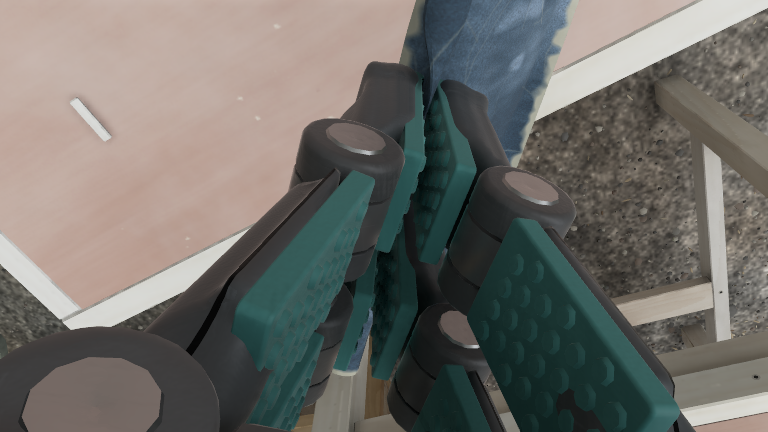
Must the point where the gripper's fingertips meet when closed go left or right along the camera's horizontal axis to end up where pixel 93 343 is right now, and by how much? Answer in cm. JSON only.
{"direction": "left", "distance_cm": 2.4}

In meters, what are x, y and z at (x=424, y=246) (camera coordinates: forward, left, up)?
(0.100, -0.007, -0.005)

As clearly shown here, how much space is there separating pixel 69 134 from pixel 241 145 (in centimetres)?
10.1

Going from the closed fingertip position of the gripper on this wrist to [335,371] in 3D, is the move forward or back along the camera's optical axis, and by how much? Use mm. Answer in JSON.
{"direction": "forward", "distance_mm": 27}

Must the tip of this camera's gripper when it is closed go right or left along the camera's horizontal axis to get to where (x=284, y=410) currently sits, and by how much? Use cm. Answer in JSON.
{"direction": "left", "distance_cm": 1.7}

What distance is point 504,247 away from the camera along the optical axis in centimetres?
8.4

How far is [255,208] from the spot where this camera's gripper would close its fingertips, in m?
0.246

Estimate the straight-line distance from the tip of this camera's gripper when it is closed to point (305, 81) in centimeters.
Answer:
20.8

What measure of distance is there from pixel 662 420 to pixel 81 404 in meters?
0.051

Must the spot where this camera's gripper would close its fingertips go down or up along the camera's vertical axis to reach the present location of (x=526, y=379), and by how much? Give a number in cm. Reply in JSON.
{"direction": "down", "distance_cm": 2.4}

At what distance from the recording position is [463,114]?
0.365ft

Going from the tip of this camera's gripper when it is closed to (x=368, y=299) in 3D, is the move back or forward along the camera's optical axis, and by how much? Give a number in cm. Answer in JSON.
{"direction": "back", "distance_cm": 2.3}

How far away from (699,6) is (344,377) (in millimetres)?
474

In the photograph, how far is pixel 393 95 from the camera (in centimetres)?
10.9

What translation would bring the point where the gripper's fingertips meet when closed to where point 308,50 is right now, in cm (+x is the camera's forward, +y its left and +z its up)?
(18.2, 4.3, 8.6)

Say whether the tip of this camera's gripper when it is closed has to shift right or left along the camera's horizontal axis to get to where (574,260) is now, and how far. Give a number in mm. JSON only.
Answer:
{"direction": "right", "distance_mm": 23}

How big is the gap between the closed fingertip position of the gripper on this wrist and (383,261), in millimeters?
16

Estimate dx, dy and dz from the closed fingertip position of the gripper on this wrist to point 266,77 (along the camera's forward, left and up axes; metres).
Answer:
(0.190, 0.067, 0.073)

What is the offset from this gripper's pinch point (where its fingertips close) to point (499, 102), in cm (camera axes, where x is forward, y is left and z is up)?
(5.7, -3.5, 3.3)

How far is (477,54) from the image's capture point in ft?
0.453
